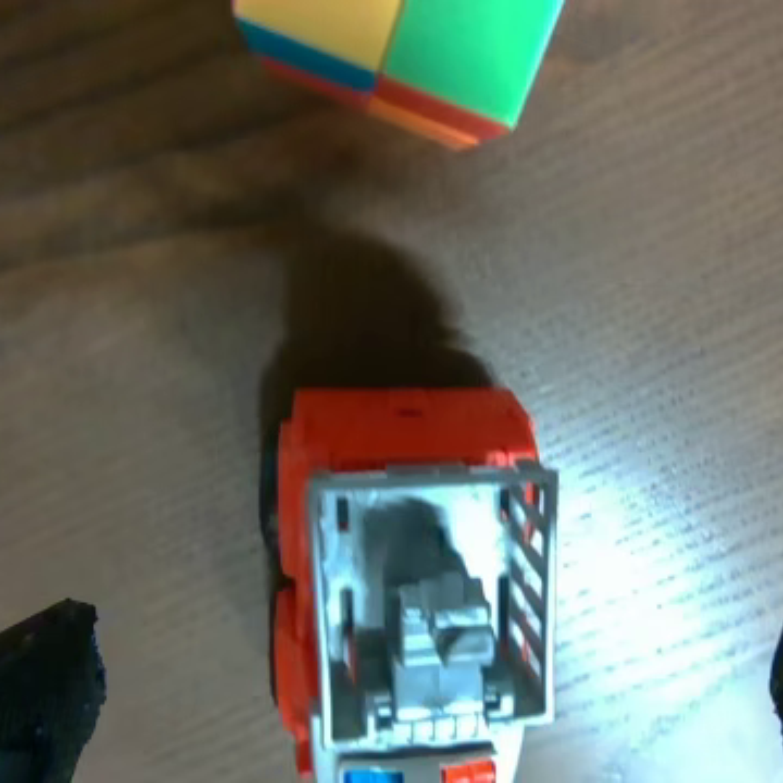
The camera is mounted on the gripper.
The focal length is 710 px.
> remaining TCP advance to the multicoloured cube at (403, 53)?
5.7 centimeters
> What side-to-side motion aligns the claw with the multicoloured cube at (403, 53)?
Left by 0.3 centimeters
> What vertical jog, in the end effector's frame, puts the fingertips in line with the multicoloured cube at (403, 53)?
Up by 7.1 centimeters
